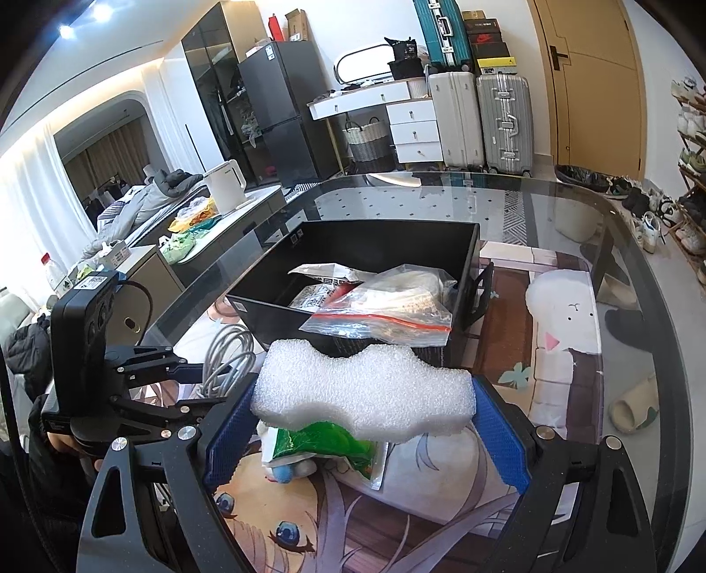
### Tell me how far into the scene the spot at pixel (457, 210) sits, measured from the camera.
Around 38.8 cm.

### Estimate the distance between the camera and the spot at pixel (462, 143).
Around 151.2 cm.

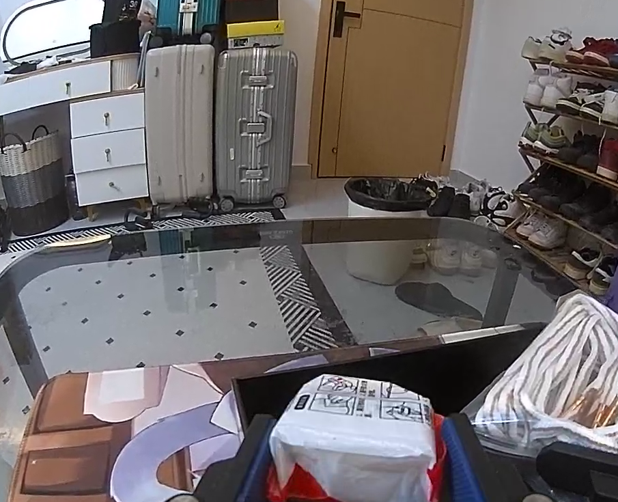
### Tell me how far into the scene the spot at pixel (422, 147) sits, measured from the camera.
Around 257.4 cm.

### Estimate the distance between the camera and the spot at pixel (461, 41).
Around 229.7 cm.

